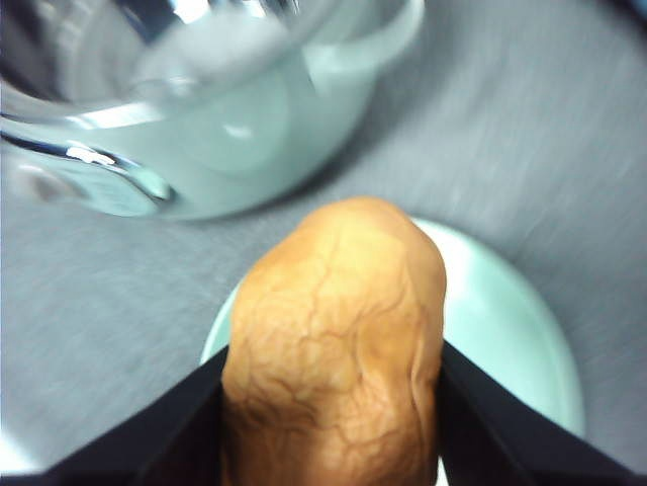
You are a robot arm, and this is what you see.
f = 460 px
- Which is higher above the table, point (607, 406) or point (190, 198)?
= point (190, 198)
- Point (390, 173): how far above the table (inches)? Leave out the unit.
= 0.0
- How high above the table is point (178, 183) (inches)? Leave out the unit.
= 3.1
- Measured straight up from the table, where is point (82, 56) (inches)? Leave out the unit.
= 1.8
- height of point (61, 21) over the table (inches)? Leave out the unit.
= 2.3
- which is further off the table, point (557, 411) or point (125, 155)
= point (125, 155)
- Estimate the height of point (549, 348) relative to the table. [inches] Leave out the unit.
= 0.8
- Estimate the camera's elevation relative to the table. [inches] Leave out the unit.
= 11.3
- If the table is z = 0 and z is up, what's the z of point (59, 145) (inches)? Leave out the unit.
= 4.6
